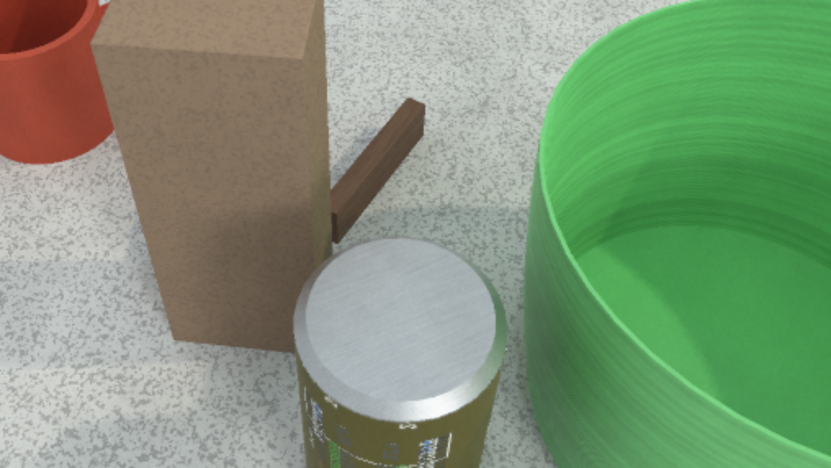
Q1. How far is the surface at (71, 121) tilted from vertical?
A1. 1°.

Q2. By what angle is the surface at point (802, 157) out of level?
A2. 83°.

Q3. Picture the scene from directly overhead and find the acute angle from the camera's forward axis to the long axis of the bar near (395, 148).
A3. 26°.

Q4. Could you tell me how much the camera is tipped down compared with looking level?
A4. 53°.

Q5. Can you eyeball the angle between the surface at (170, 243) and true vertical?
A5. 0°.

